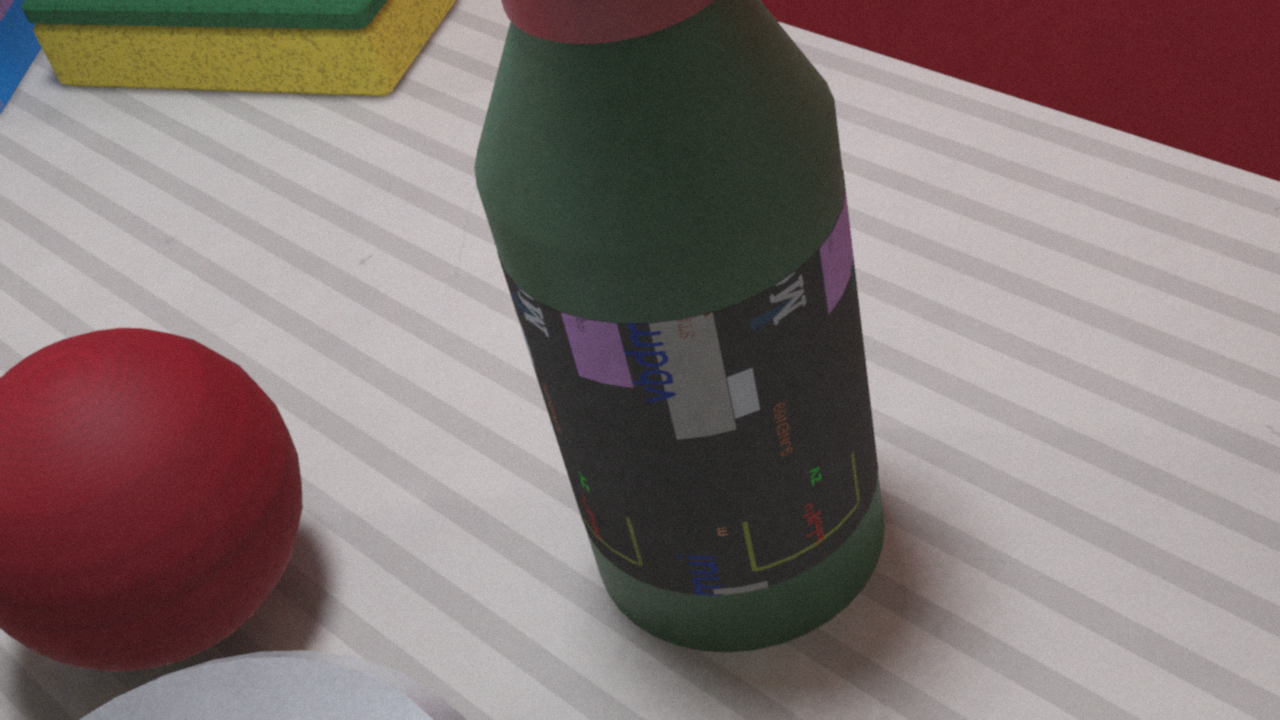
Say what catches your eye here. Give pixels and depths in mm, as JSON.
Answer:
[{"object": "ball", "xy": [139, 499], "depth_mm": 234}]

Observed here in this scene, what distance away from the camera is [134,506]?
0.767 ft

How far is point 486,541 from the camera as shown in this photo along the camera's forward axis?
27.7cm

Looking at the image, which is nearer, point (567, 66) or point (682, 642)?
point (567, 66)

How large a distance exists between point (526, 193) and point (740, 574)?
0.237 ft

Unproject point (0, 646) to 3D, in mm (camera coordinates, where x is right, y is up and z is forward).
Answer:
(-115, -51, 280)

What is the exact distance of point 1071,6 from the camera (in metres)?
0.49

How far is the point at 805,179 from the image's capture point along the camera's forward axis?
0.20 metres

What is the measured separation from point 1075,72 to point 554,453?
0.29 m

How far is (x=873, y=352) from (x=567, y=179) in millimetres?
115

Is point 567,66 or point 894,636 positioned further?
point 894,636

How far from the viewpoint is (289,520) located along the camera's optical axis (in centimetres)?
25.6

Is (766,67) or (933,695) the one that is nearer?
(766,67)

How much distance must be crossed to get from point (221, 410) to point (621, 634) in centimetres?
7.4

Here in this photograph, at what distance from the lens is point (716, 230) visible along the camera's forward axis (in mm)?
193

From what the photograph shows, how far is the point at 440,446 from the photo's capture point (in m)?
0.30

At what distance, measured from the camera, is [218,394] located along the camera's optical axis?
0.25 meters

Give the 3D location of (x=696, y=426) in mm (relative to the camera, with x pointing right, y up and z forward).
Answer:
(8, -9, 215)
